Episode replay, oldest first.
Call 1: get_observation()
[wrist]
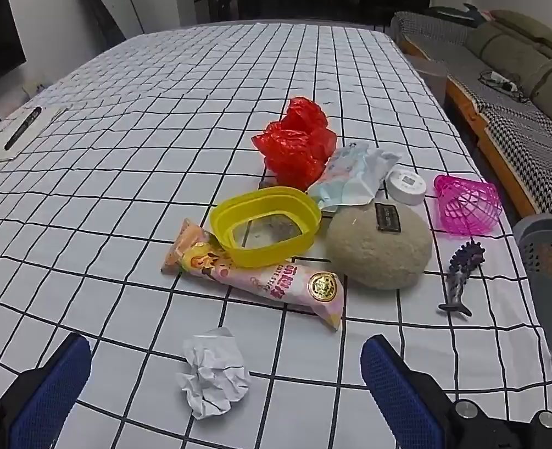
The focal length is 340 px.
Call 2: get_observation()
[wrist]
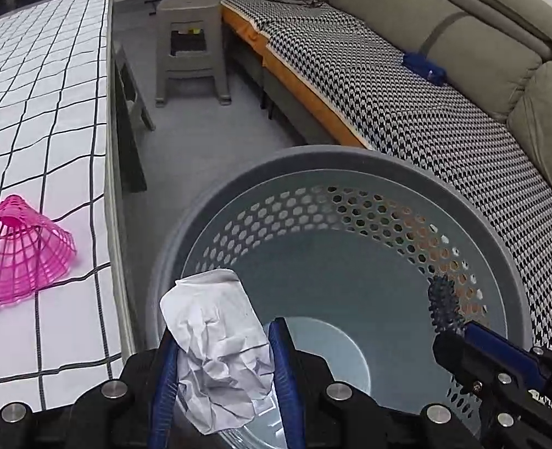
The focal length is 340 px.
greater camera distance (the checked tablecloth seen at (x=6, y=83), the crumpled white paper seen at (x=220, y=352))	The checked tablecloth.
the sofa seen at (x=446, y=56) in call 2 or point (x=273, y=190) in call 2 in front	Point (x=273, y=190) in call 2.
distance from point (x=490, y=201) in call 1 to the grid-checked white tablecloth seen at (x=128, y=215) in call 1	33 cm.
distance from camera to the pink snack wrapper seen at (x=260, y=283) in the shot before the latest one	21 cm.
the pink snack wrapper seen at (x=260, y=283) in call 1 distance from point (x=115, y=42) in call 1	246 cm.
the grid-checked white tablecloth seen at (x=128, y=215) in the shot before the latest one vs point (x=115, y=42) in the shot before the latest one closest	The grid-checked white tablecloth seen at (x=128, y=215) in the shot before the latest one.
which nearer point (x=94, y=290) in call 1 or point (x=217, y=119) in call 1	Point (x=94, y=290) in call 1.
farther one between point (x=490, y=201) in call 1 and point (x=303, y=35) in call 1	Point (x=303, y=35) in call 1.
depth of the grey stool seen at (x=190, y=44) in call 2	136 cm.
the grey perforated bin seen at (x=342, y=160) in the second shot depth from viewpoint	28 cm.
